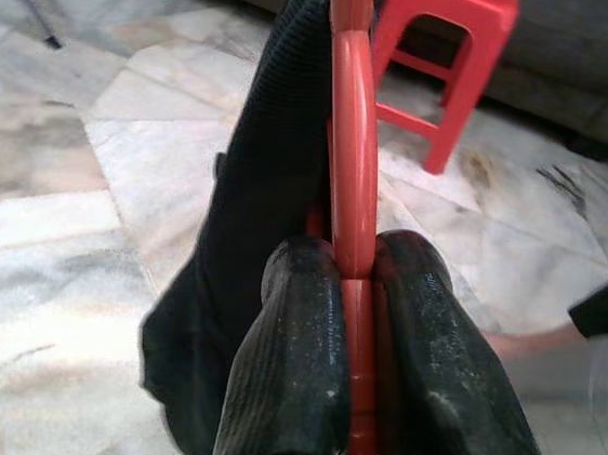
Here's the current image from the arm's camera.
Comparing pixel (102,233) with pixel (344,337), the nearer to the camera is pixel (344,337).
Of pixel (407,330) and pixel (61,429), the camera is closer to pixel (407,330).
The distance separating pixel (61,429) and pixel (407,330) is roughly 766 millimetres.
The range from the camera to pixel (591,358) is 287 millimetres.
